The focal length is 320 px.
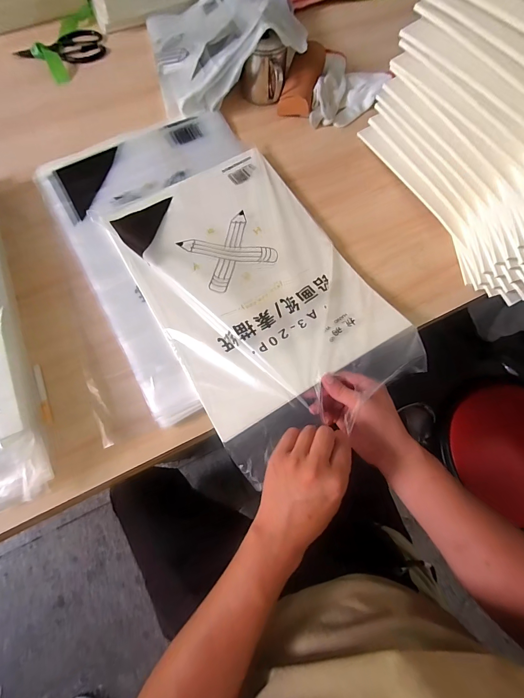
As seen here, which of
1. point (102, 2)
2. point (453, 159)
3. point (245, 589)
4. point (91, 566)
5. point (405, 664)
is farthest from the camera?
point (91, 566)

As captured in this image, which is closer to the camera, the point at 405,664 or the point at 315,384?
the point at 405,664

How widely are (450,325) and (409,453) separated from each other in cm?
98.6

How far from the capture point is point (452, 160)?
1.605 feet

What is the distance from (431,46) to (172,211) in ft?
1.43

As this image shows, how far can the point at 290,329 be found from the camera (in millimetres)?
427

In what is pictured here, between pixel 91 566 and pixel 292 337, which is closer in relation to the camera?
pixel 292 337

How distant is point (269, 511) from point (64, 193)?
0.58 meters

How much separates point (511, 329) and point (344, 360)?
42.62 inches

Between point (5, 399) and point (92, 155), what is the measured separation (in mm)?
432

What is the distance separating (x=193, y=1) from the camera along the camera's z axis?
686mm

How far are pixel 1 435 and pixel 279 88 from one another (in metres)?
0.69

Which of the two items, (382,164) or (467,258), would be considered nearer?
(467,258)

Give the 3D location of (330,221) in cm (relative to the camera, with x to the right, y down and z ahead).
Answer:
(11.6, -21.5, 54.4)

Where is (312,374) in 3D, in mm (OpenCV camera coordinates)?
(64, 33, 408)

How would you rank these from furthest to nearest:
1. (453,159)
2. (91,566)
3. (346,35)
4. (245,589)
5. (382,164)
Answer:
1. (91,566)
2. (346,35)
3. (382,164)
4. (453,159)
5. (245,589)

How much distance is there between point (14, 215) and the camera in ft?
1.71

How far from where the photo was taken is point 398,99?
52.8cm

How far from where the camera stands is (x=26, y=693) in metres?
0.93

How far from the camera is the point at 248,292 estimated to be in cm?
45.4

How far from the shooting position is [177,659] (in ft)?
0.94

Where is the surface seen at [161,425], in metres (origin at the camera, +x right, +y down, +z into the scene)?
(-0.131, 0.099, 0.418)

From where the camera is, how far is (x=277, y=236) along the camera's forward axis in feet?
1.66
